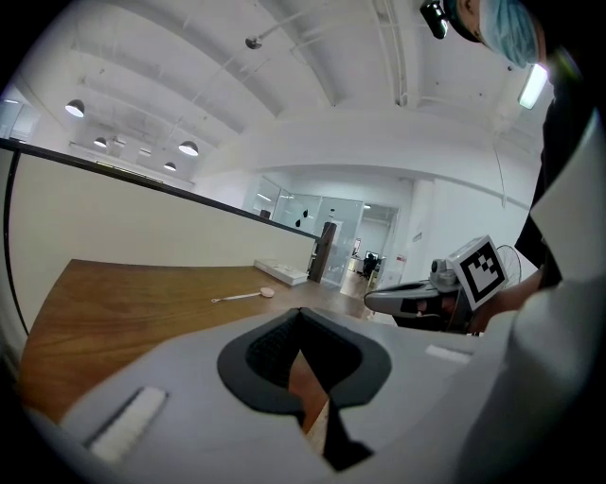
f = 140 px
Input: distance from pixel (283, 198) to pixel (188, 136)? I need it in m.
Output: 3.89
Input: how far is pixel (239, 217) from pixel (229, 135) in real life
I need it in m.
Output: 4.74
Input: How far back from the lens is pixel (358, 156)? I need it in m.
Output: 1.89
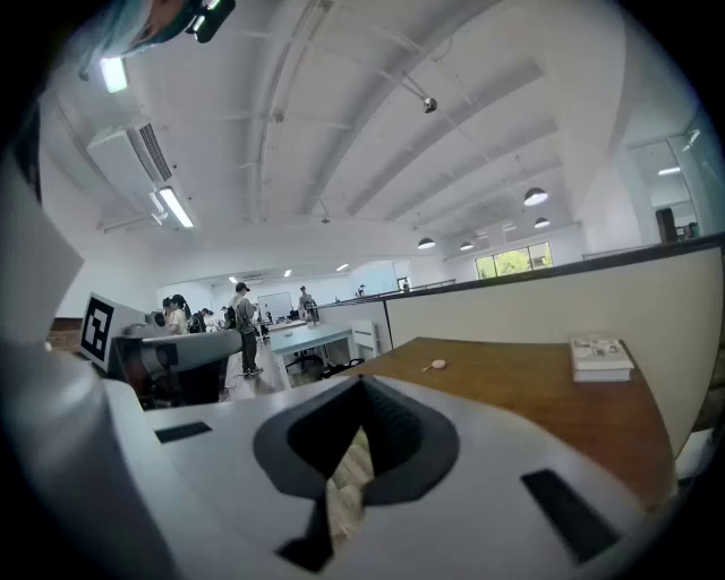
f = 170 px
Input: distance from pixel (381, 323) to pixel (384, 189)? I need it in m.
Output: 3.98
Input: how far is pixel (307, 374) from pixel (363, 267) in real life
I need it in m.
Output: 3.93
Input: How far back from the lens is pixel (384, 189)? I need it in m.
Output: 4.04
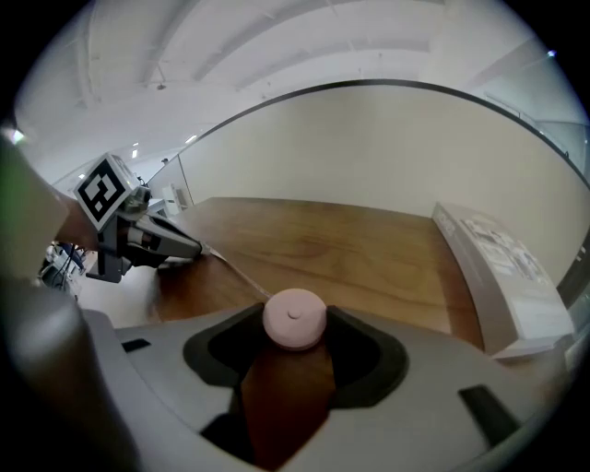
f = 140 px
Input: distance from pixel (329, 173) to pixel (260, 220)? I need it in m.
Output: 0.19
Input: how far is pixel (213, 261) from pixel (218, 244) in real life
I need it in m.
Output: 0.05
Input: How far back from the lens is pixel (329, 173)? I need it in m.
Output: 0.29
